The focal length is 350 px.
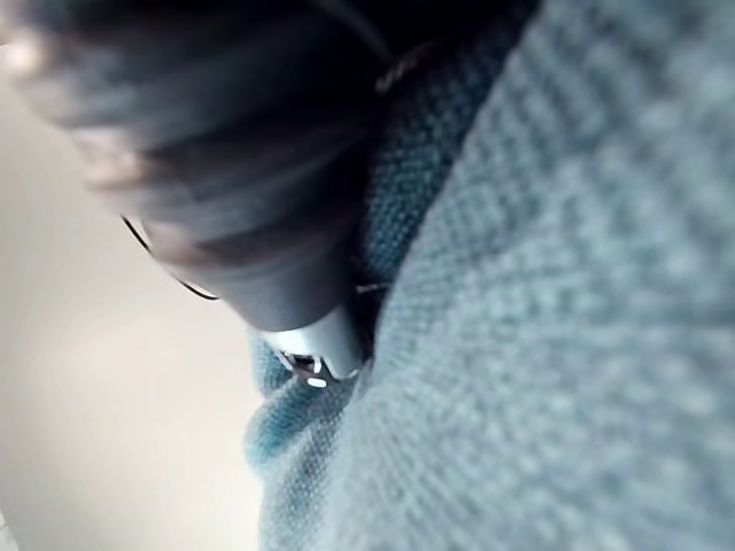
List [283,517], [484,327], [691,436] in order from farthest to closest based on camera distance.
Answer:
[283,517] → [484,327] → [691,436]

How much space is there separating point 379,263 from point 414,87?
34 mm

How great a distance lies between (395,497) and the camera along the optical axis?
0.071m

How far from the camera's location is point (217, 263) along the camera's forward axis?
0.067 metres

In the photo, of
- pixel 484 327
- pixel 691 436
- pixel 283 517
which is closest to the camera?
pixel 691 436

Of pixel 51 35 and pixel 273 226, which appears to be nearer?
pixel 51 35

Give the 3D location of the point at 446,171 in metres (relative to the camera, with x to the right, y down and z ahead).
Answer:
(0.016, -0.021, 0.063)

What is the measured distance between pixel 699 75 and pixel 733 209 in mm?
15

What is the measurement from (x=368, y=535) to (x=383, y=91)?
8.7cm

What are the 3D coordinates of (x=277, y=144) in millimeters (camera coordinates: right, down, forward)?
(-13, -24, 58)

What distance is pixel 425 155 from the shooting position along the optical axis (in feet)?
0.206

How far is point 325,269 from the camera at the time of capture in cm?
7.7

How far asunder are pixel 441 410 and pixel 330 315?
1.30 inches

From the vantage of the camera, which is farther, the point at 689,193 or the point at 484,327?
the point at 484,327

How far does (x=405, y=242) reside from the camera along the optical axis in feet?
0.239

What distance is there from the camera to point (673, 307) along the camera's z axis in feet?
0.127

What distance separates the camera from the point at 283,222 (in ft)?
0.223

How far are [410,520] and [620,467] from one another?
0.039m

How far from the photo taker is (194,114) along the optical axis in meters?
0.053

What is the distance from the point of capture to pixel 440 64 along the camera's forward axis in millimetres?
60

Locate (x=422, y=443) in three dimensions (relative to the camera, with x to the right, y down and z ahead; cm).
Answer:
(1.3, 3.1, 7.0)

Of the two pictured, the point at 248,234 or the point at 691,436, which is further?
the point at 248,234
